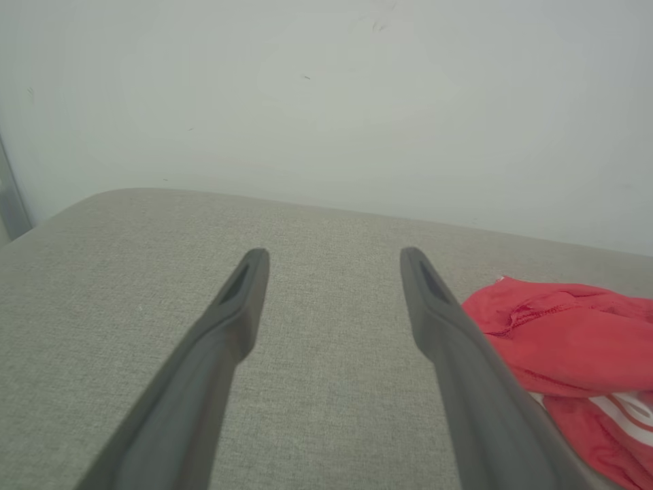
The camera is separated from the garment at (628, 347) by 21.3 centimeters.
Between the pale wall at (348, 103) and point (77, 20), the distance is 46.9 centimeters.
The direct distance between the garment at (628, 347) and point (558, 260) works out to 24.8 centimeters.
Of the two, point (24, 365) and point (292, 126), the one nearest the camera is point (24, 365).
The depth of the pale wall at (348, 103) is 57.3 centimeters.
The camera sees point (265, 61) at a depth of 55.1 centimeters.
From the camera's viewpoint, the closer of point (11, 251) and point (558, 260) is point (11, 251).
